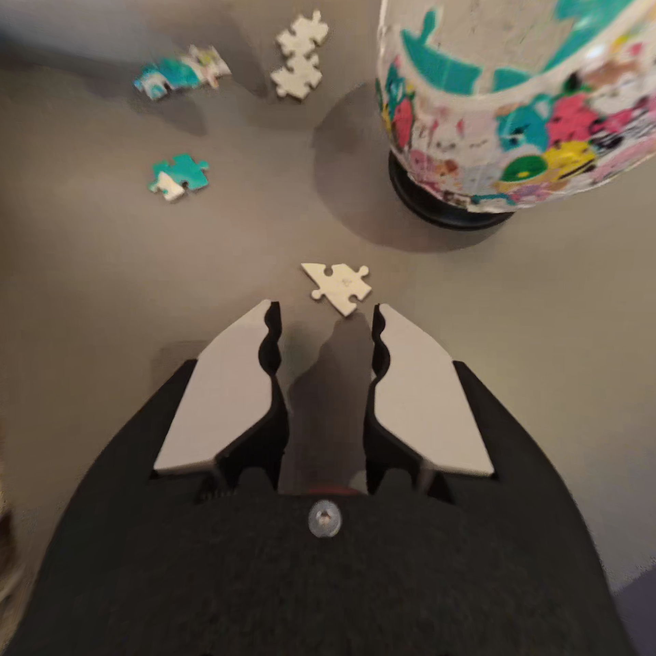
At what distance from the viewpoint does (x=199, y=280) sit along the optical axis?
6.56 inches

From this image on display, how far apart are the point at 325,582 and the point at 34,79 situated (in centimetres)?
33.8

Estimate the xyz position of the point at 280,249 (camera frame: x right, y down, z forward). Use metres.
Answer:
(-0.029, -0.049, 0.170)

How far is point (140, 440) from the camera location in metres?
0.065

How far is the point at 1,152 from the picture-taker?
18.5 cm

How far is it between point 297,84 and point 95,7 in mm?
173

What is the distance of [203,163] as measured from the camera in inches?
7.07

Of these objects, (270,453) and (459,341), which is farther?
(459,341)

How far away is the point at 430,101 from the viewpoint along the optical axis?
0.318 ft

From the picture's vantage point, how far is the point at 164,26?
0.674ft

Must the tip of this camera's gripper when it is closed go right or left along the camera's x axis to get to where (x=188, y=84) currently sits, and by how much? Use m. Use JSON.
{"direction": "left", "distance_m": 0.096}

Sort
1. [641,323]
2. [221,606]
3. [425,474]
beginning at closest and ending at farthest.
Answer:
1. [221,606]
2. [425,474]
3. [641,323]

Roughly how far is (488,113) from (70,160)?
24.6 centimetres

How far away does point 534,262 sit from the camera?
0.167 m

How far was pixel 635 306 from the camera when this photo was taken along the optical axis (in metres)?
0.161

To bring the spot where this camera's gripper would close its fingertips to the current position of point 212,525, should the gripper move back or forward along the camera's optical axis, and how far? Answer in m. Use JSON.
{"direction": "back", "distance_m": 0.095}

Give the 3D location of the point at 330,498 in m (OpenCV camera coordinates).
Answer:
(0.000, 0.032, 0.052)

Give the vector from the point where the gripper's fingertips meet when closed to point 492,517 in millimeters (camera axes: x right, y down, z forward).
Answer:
(32, 47, -90)

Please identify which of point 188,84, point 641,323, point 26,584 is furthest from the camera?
point 188,84

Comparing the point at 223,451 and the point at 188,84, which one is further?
the point at 188,84

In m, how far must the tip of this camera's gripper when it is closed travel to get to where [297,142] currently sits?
0.123

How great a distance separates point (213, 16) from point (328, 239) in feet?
0.660

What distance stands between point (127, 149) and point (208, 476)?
0.737 feet

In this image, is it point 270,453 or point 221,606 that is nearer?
point 221,606

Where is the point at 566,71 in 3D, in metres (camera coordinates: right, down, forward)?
(0.065, -0.070, 0.075)

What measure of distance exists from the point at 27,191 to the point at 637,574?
1.339 ft

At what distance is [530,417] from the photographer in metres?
0.150
